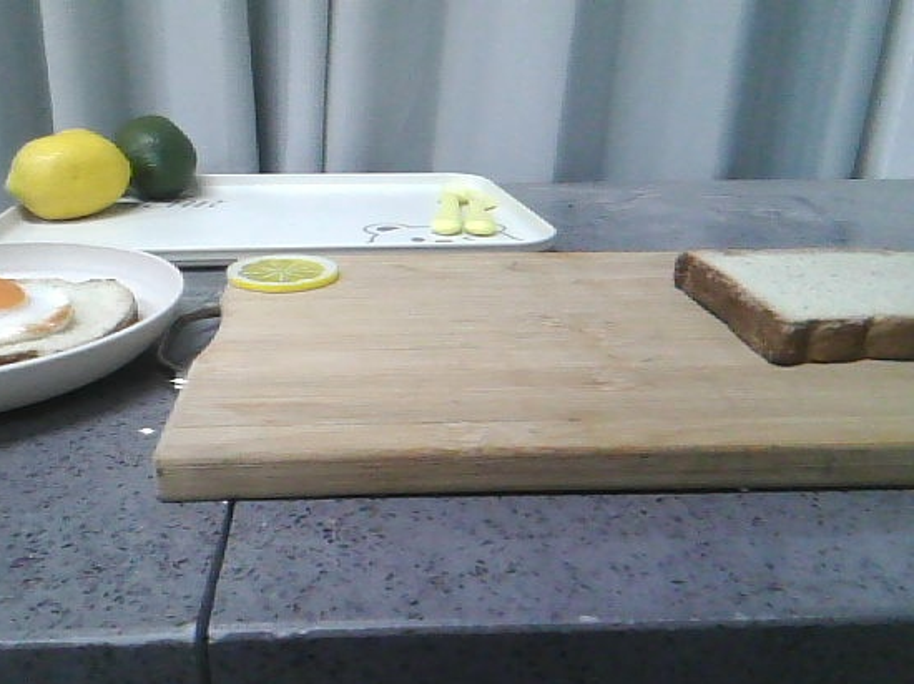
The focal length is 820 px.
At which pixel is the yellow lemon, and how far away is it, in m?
(58, 175), 0.583 m
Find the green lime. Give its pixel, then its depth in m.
(162, 158), 0.650 m
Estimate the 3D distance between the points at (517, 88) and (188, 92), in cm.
31.2
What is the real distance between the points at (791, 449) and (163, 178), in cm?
53.7
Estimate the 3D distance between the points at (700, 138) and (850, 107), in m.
0.140
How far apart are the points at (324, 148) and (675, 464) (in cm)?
59.9
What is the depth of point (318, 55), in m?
0.750
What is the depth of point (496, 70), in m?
0.795
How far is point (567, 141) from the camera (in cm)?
80.9
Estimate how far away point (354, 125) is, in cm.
77.5
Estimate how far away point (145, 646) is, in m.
0.203
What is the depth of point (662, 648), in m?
0.212
